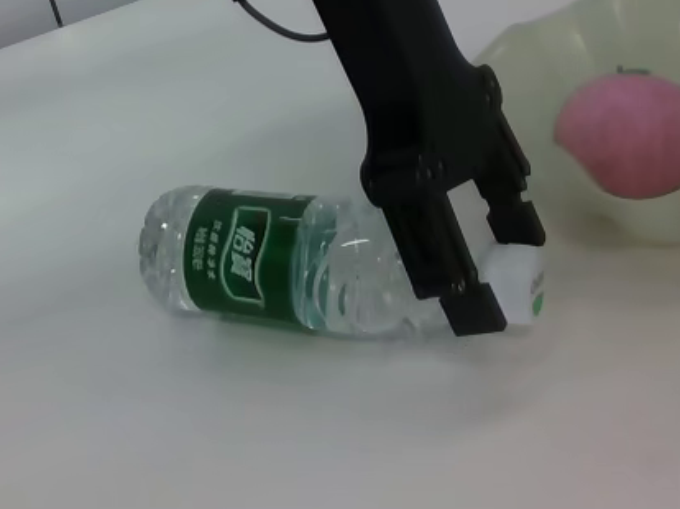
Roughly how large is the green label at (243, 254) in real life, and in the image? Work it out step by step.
True size ≈ 5.4 cm
Opposite edges: (237, 312), (251, 193)
Size in pixels = √((251 − 237)² + (312 − 193)²) = 120 px
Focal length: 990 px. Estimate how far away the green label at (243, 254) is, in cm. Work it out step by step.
Distance = focal length × true size ÷ size in pixels = 990 × 5.4 ÷ 120 = 44.5 cm
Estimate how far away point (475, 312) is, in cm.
37.4
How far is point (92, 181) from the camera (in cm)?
62.9
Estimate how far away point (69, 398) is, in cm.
45.6
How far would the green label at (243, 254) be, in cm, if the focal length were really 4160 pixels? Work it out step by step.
Distance = focal length × true size ÷ size in pixels = 4160 × 5.4 ÷ 120 = 187.2 cm
